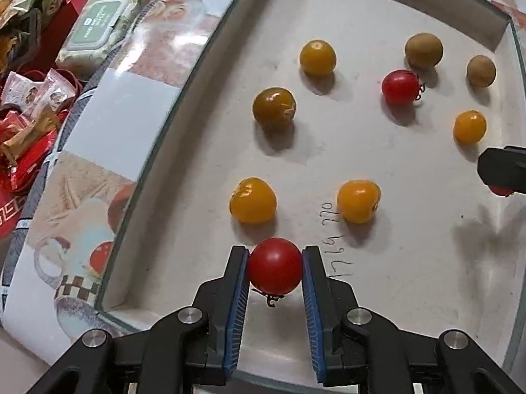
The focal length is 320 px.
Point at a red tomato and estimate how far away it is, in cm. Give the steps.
Position in the image: (276, 266)
Edges: (251, 284), (299, 250)
Size in pixels = sqrt((299 - 251)^2 + (284 - 250)^2) = 59 px
Actual size: about 2.2 cm
Depth = focal length * actual size / size in pixels = 320 * 2.2 / 59 = 11.9 cm
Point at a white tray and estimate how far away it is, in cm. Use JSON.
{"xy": [504, 234], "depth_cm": 16.4}
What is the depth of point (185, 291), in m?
0.144
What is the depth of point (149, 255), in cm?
14.7
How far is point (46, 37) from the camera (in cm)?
34.3
